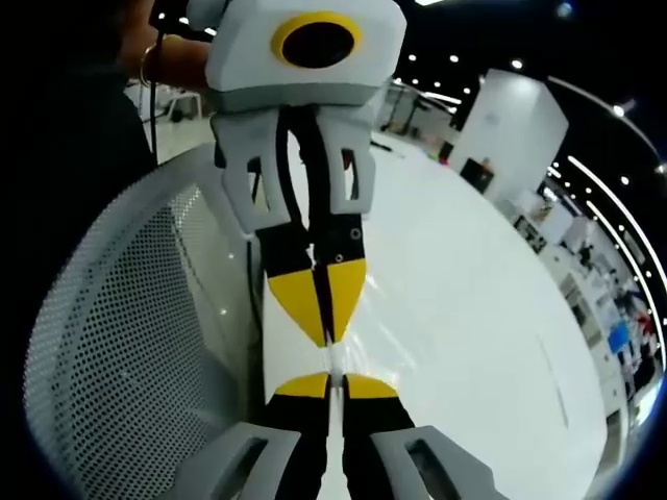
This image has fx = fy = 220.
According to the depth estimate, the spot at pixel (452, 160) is 240.6 cm from the camera.
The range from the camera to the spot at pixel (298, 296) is 12.0 cm.
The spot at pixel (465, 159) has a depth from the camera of 223.3 cm.
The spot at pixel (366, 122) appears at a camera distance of 9.3 cm.
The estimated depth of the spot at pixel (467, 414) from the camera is 19.9 cm.
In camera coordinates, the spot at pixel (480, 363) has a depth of 26.1 cm.
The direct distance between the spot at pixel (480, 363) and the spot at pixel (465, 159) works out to 287.6 cm.
